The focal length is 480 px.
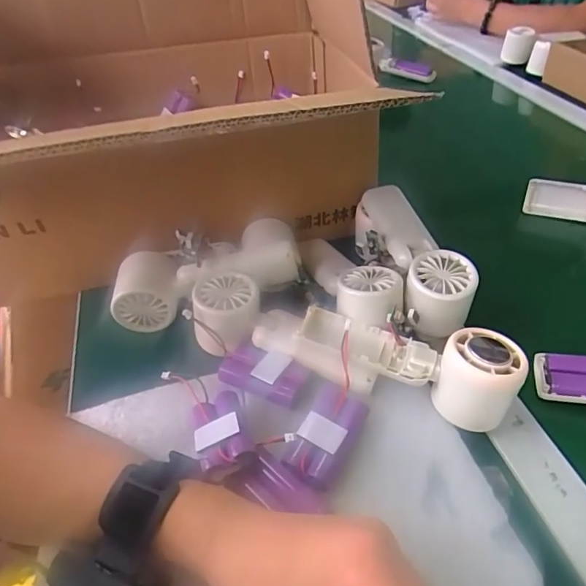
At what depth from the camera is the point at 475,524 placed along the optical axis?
0.960 feet

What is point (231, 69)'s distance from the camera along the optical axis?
59.2 cm

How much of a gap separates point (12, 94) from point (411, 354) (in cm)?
52.7

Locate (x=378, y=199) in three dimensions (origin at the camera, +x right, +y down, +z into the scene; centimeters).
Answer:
(8.5, -9.3, 47.1)

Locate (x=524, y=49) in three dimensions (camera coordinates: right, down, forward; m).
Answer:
(0.461, -0.484, 0.925)

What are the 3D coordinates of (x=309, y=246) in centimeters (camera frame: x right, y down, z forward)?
(1.7, -4.8, 49.1)

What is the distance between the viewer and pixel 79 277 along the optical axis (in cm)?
48.0

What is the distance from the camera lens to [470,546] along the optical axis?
283mm

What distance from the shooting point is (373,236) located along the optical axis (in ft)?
1.398

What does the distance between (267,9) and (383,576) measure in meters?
0.620

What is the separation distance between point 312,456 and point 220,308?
0.454ft

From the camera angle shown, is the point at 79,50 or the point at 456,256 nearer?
the point at 456,256

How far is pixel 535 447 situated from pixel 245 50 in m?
0.529

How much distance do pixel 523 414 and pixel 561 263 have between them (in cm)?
31.2

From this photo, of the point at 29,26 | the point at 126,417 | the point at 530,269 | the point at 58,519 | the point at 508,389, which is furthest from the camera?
the point at 530,269

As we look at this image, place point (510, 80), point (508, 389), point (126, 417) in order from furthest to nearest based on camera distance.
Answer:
point (510, 80)
point (126, 417)
point (508, 389)

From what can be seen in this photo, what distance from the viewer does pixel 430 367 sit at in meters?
0.343

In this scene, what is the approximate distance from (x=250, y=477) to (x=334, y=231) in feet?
0.933

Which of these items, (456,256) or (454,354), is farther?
(456,256)

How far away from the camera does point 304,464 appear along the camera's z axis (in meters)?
0.314

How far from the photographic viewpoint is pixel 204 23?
60.9 cm

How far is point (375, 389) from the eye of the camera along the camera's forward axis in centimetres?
36.2

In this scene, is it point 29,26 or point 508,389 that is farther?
point 29,26
